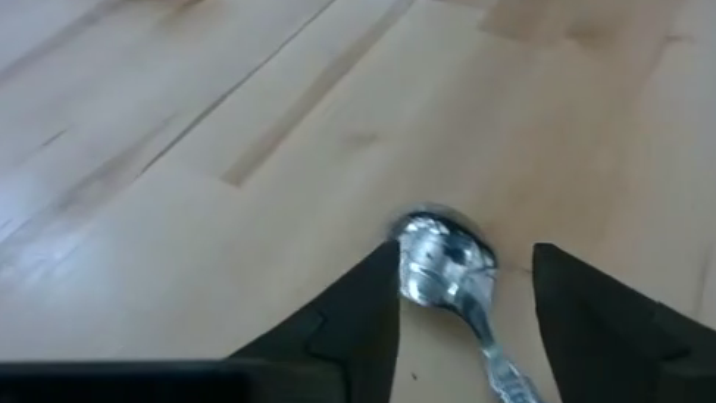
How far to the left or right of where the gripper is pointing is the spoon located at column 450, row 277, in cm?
Left by 0.2 cm.
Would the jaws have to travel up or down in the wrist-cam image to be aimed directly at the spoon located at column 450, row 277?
Down.
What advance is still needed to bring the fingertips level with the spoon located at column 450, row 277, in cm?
Roughly 3.3 cm.
